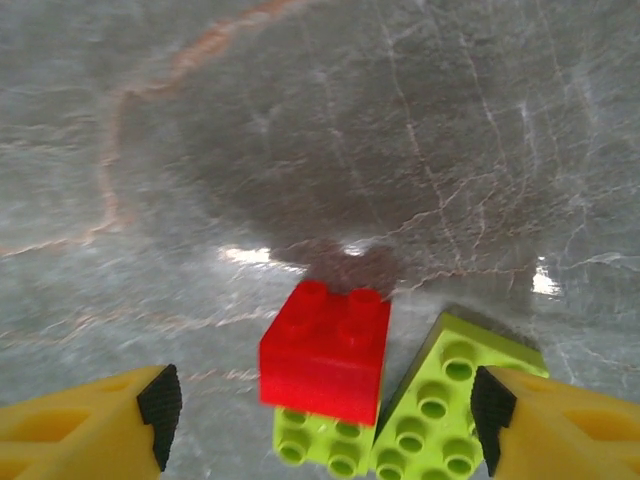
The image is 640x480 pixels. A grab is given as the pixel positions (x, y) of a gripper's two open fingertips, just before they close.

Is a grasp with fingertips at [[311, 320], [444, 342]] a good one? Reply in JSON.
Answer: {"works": false, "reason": "finger_hits_object"}

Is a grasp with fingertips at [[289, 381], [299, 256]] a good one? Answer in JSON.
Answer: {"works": true}

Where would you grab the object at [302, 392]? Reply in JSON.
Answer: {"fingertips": [[367, 270], [383, 384]]}

